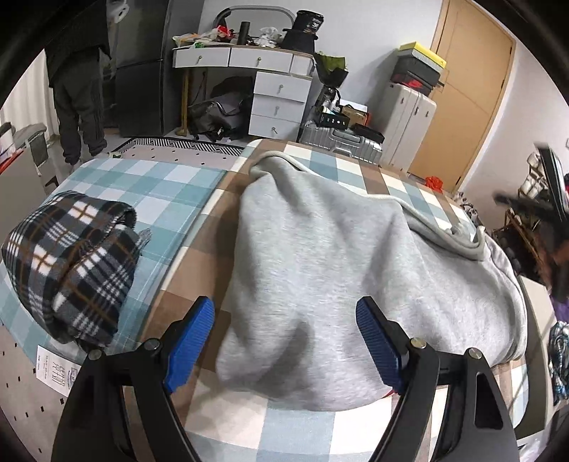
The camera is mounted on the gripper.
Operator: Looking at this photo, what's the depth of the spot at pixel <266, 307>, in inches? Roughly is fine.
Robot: ~5 inches
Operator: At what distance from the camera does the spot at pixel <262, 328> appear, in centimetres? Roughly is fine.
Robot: ~13 centimetres
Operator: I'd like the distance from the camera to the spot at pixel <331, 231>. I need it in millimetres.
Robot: ~203 millimetres
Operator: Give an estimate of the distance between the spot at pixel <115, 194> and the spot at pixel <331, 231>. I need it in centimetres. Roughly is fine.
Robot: ~42 centimetres
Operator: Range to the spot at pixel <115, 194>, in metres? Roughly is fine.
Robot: ~0.34 metres
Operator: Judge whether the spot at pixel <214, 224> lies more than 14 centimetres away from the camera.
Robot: Yes
